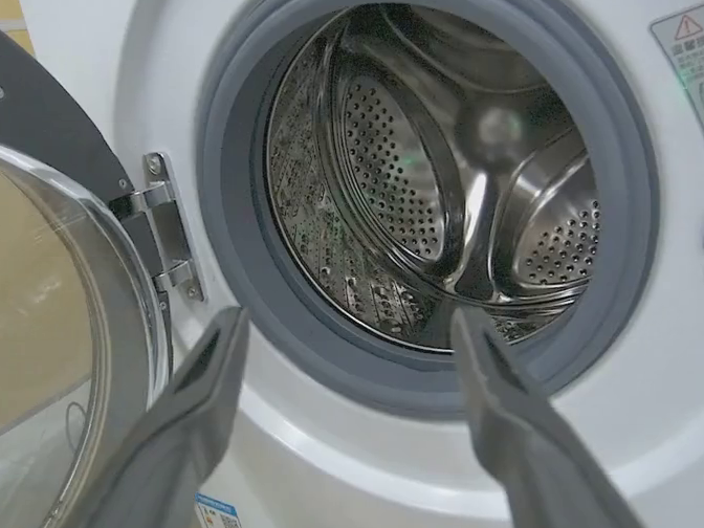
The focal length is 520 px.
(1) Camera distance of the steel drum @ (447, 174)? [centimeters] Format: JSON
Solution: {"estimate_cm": 71.4}
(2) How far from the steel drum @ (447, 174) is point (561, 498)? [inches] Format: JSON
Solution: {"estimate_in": 26.4}
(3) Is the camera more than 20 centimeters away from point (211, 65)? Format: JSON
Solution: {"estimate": true}
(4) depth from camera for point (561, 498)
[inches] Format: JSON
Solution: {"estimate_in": 2.7}
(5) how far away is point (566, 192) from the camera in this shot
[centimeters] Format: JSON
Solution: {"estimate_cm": 64.2}
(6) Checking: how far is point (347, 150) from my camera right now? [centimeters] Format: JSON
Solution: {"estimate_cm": 75.1}
